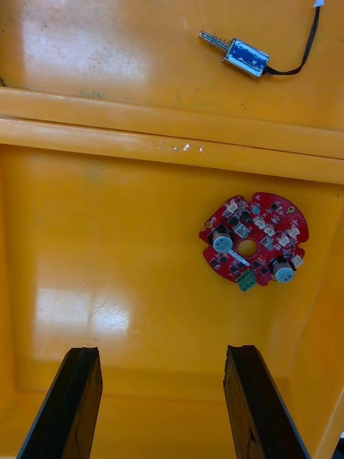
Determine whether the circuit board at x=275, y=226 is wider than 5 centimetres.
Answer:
yes
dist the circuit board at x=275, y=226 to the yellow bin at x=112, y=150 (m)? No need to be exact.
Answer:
about 0.15 metres
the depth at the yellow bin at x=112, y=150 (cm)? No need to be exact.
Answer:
about 17 centimetres
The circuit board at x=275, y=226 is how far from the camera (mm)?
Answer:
about 240 millimetres
